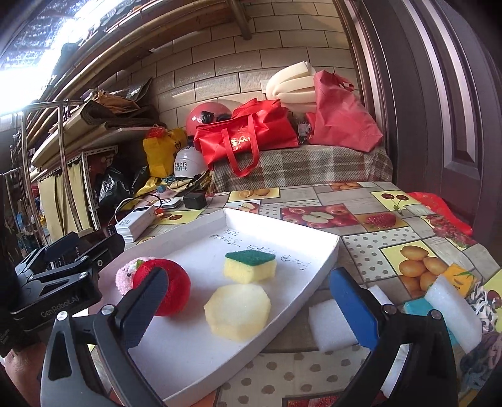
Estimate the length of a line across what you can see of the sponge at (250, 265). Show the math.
Real size ≈ 6.8 cm
Edges: (223, 270), (276, 262)
Apparent size = √((276 - 223)² + (270 - 262)²) = 54 px
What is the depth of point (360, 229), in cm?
32.6
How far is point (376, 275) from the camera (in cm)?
21.3
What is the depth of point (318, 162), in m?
0.680
